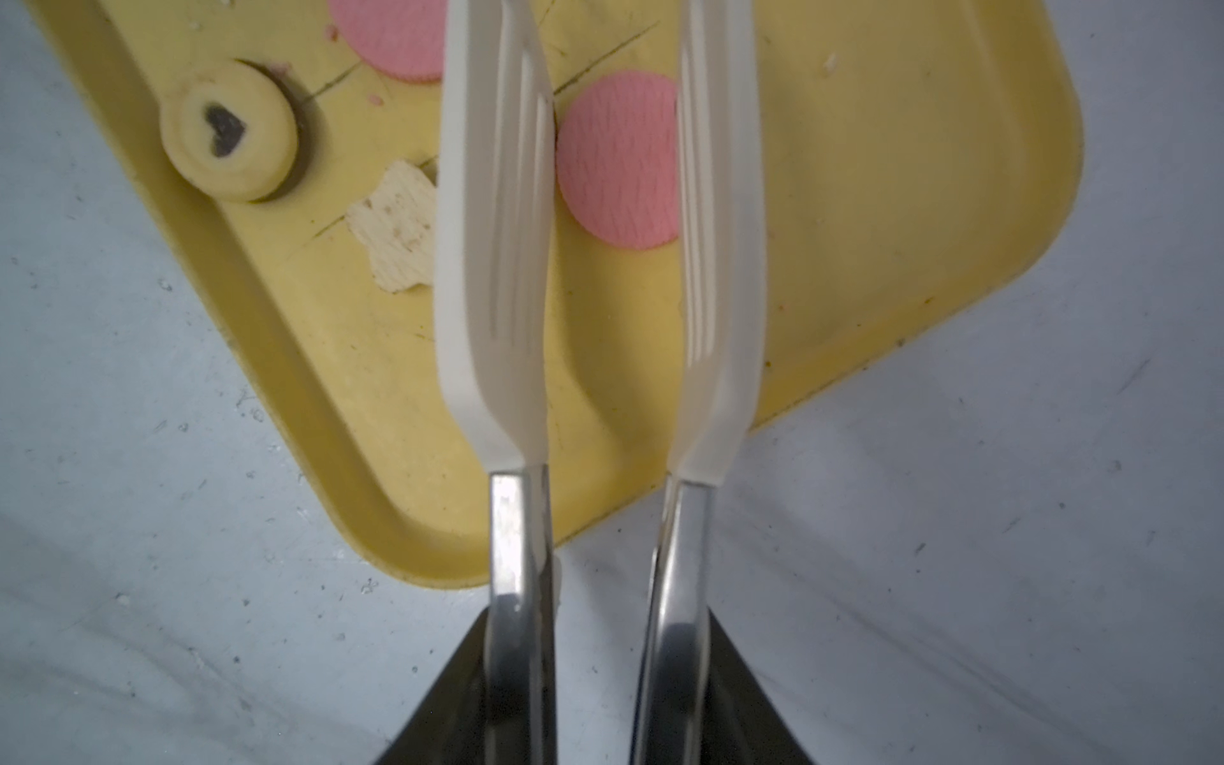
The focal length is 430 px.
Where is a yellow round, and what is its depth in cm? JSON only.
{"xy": [227, 113], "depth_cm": 10.4}
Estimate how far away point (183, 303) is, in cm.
11.7
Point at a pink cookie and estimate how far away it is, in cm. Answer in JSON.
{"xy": [618, 129], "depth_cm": 11.2}
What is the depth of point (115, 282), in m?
0.116
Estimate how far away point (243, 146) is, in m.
0.104
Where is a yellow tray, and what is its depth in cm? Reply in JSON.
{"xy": [920, 113], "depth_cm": 12.2}
